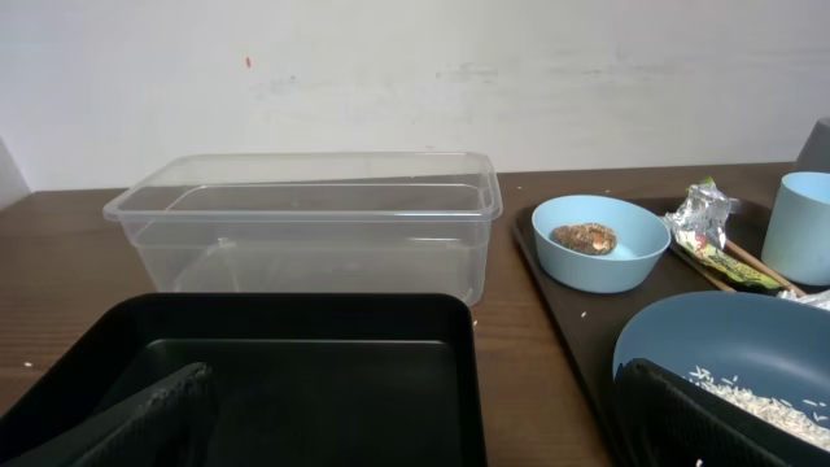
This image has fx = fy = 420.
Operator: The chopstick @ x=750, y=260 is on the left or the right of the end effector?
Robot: Right.
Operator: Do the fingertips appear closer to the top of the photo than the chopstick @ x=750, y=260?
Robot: No.
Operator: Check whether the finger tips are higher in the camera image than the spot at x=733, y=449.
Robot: Yes.
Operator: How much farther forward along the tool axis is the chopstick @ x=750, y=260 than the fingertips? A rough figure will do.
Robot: Looks like 0.28 m.
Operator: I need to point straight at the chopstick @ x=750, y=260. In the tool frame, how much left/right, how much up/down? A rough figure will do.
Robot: Go 0.32 m to the right and 0.13 m down.
